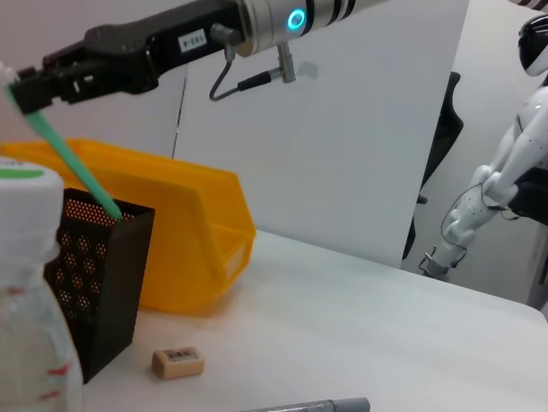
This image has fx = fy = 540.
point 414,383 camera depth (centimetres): 45.9
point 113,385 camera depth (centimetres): 36.6
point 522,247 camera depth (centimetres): 234.0
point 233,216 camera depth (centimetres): 58.7
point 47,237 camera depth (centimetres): 12.5
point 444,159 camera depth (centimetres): 238.0
